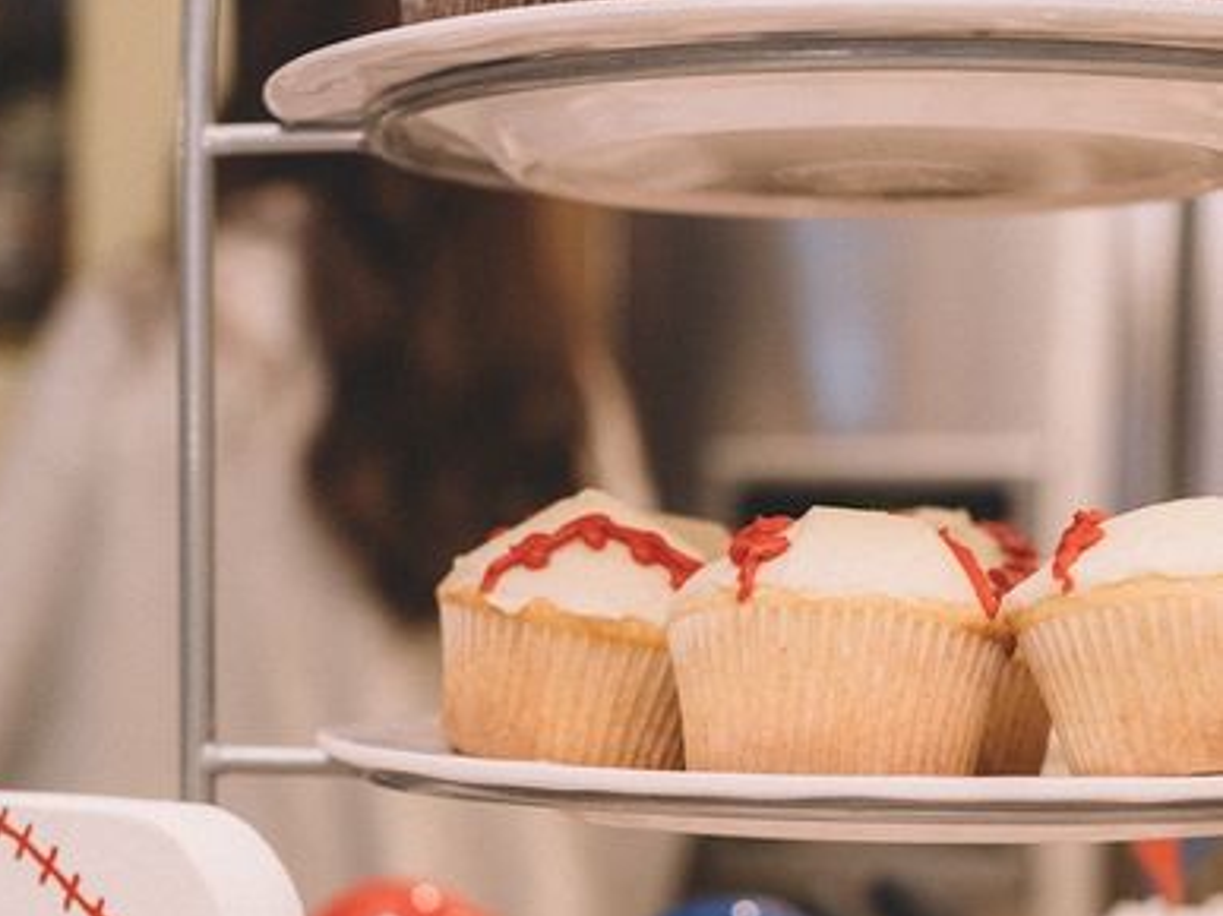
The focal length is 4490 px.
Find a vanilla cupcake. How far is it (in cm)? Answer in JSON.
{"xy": [835, 649], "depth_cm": 91.9}
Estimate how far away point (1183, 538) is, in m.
0.916
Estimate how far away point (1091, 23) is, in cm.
88.0
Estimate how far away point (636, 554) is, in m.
0.982
